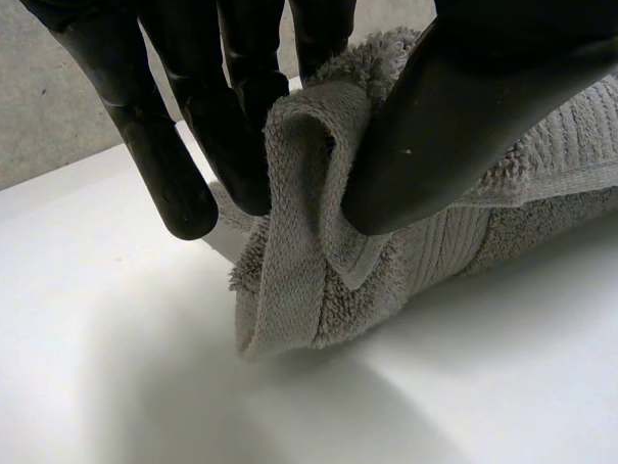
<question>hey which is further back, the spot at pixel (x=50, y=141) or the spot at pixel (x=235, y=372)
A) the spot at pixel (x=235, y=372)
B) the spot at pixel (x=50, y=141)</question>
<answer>B</answer>
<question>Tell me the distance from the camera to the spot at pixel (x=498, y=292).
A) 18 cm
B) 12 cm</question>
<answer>A</answer>
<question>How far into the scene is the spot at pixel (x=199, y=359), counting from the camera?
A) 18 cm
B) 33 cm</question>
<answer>A</answer>
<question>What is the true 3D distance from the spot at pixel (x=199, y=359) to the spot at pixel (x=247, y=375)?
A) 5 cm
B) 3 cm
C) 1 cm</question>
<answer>B</answer>
